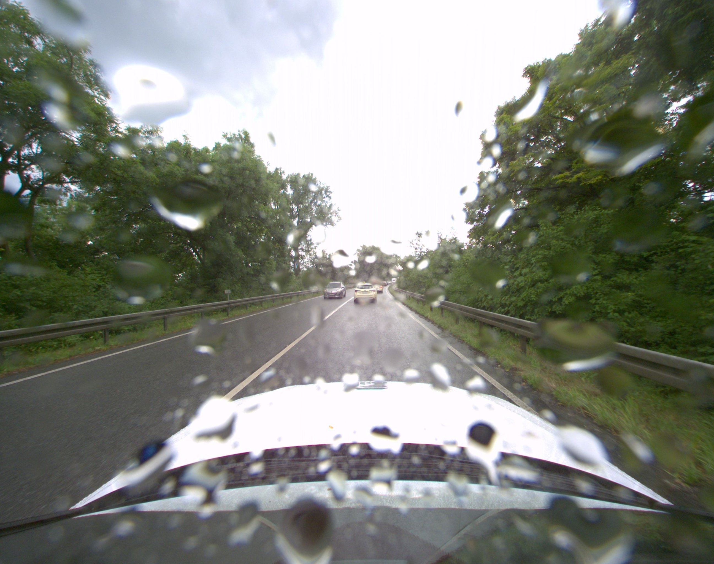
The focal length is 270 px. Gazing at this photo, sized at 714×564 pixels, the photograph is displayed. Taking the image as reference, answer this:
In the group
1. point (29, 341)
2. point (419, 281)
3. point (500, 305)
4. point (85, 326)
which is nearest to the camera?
point (29, 341)

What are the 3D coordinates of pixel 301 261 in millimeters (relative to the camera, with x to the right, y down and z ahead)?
(-12754, -4036, 56517)

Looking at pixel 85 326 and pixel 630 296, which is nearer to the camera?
pixel 630 296

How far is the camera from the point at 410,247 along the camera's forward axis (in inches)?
1970

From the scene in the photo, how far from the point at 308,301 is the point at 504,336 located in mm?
16725

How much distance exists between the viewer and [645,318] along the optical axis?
5.03 metres

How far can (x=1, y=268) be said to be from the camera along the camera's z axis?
688 centimetres

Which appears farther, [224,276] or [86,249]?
[224,276]

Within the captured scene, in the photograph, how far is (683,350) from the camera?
4.46 meters

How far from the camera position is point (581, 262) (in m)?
6.14

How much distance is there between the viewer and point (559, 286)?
6.31 m

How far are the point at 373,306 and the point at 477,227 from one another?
7.69 meters

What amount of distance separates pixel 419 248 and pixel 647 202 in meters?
39.9

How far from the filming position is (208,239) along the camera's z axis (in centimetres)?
1534

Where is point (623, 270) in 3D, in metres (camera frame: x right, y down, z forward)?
(5.93, -0.23, 6.07)

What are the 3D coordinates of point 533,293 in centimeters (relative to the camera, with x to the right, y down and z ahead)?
(421, 31, 656)

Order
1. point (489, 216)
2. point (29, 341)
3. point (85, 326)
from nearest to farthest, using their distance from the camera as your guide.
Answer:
point (29, 341), point (85, 326), point (489, 216)

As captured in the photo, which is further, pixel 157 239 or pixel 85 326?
pixel 157 239

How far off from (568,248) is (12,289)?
1472 centimetres

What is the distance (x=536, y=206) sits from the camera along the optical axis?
9.98m

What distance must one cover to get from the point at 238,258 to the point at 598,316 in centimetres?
1533

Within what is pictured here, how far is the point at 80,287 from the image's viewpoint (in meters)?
8.40

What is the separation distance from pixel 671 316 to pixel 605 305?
89 cm
